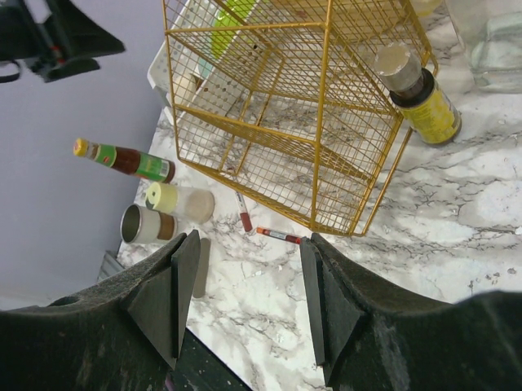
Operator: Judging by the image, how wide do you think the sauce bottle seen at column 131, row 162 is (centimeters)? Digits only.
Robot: 4.4
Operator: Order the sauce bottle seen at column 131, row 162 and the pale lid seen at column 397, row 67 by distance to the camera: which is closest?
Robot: pale lid
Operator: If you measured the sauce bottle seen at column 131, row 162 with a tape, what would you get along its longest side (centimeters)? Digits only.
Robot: 19.2
